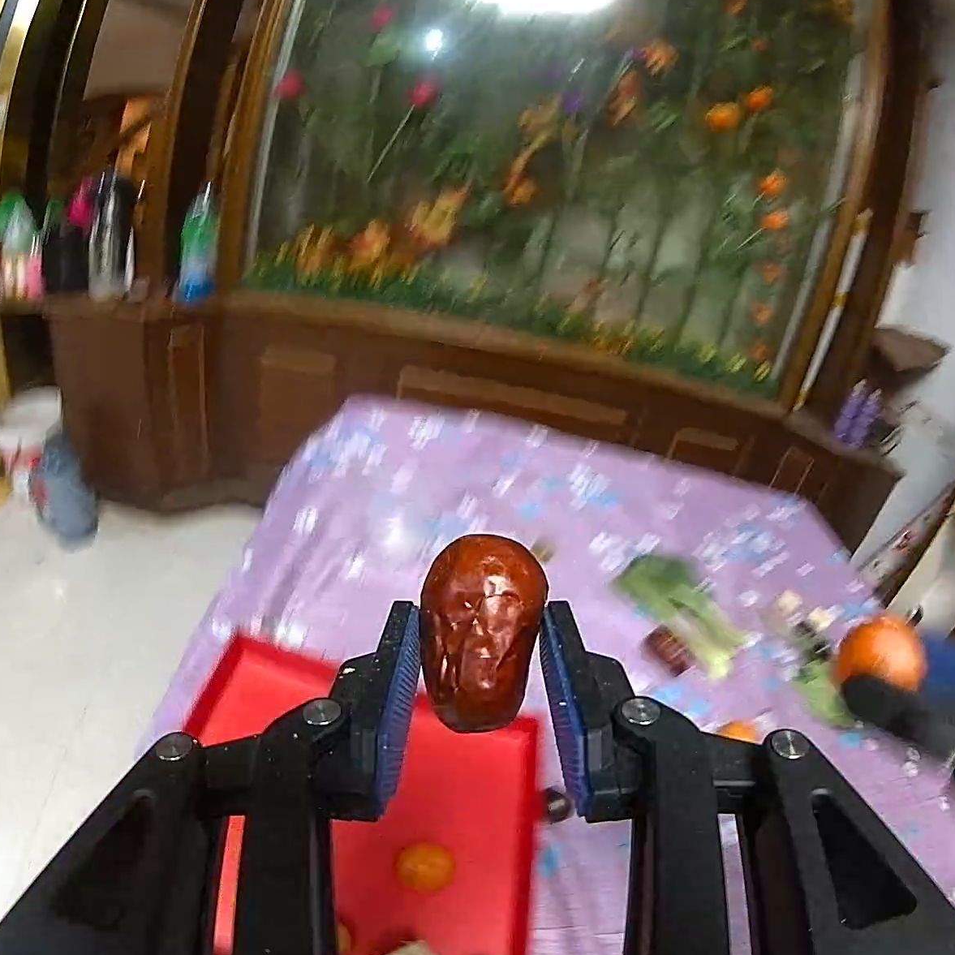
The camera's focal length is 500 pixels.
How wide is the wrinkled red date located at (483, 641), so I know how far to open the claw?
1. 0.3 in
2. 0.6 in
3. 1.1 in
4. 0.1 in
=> 3
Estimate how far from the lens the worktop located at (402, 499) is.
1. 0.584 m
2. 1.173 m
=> 1
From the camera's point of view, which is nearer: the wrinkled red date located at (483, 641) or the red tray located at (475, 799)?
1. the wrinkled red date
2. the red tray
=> 1
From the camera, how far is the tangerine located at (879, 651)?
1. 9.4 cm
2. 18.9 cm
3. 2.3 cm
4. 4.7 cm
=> 1
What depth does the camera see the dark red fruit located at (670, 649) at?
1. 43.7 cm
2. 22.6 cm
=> 1
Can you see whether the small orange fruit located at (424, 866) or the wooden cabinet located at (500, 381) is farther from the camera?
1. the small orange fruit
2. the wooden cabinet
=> 2
